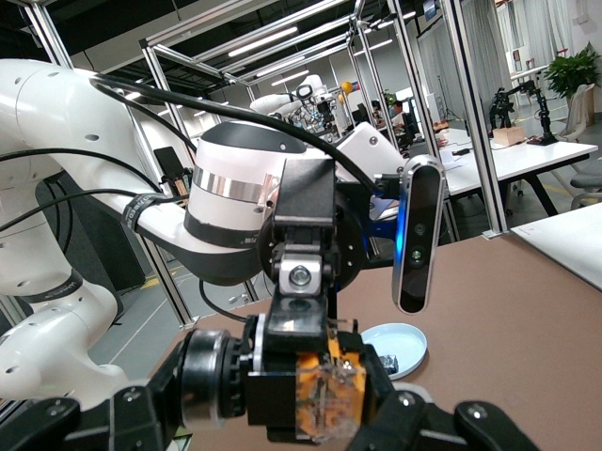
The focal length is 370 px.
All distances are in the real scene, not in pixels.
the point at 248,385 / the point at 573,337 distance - 31.4 inches
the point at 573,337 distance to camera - 27.1 inches
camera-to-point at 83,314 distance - 25.1 inches
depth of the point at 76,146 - 15.5 inches
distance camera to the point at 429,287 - 8.6 inches
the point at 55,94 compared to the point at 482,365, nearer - the point at 55,94
